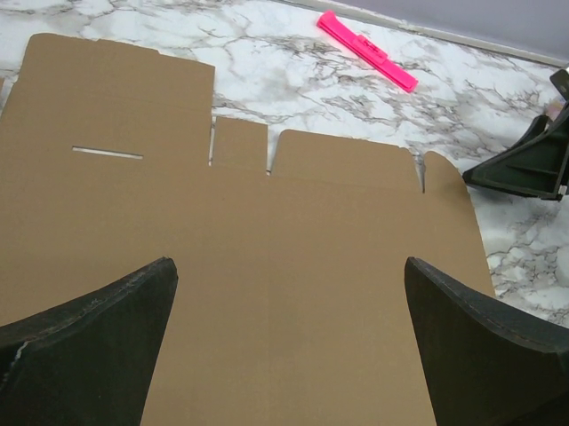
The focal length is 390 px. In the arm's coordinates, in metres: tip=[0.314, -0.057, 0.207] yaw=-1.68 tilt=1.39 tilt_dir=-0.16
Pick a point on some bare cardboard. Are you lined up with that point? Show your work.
Bare cardboard: at (289, 243)
Going straight down, the gripper lands at: (226, 352)
Gap right in the picture ≈ 0.050 m
Gap up in the picture ≈ 0.102 m
Picture right, in the arm's axes = (cos(yaw), sin(yaw)) = (cos(-1.68), sin(-1.68)) = (-0.109, -0.994)
Picture up, in the arm's axes = (-sin(yaw), cos(yaw)) = (0.994, -0.109)
Move = gap right * picture right + gap up * picture up = 0.050 * (-0.109, -0.994) + 0.102 * (0.994, -0.109) = (0.096, -0.061) m
Target = tip + move = (0.314, -0.057) + (0.096, -0.061) = (0.410, -0.118) m
Length of the move = sqrt(0.096^2 + (-0.061)^2) = 0.114 m
Lined up (within 0.02 m)? 0.114 >= 0.02, so no
